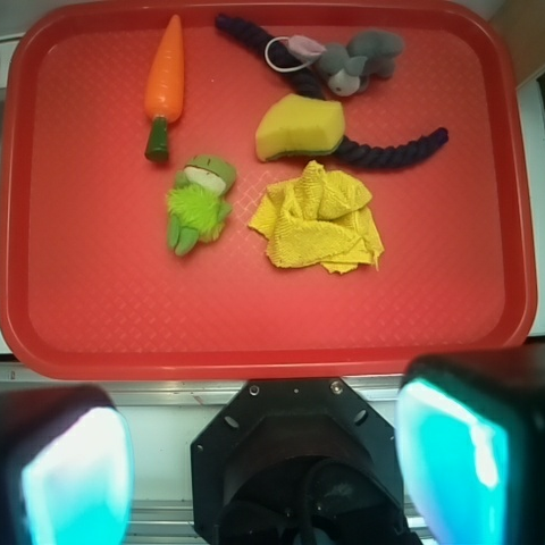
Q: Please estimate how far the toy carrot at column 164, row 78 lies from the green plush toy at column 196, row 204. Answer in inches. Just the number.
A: 4.0
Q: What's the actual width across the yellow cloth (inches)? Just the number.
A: 3.3
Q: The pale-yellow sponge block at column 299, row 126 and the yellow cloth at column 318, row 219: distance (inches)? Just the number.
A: 2.5
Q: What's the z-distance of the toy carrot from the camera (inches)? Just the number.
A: 10.5
